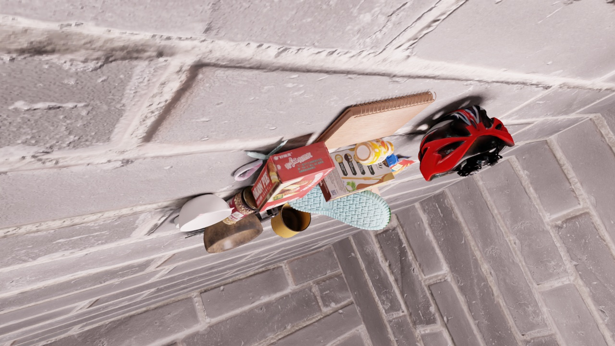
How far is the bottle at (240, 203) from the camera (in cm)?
103.4
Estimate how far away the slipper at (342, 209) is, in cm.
111.7
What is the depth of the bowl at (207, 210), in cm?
95.0
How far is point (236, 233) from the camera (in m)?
1.161
